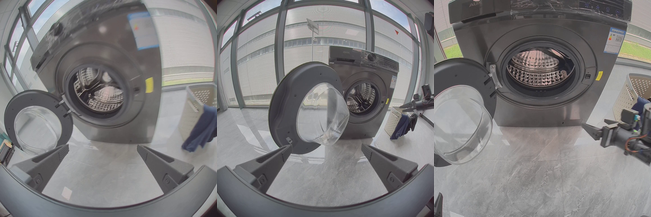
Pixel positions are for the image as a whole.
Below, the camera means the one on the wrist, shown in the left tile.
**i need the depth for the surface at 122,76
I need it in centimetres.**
24.5 cm.

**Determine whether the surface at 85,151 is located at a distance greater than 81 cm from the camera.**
No.

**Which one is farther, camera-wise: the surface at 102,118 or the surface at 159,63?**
The surface at 102,118.

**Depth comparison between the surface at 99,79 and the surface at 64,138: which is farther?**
The surface at 99,79.

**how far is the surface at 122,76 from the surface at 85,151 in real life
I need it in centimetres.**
69.4 cm.

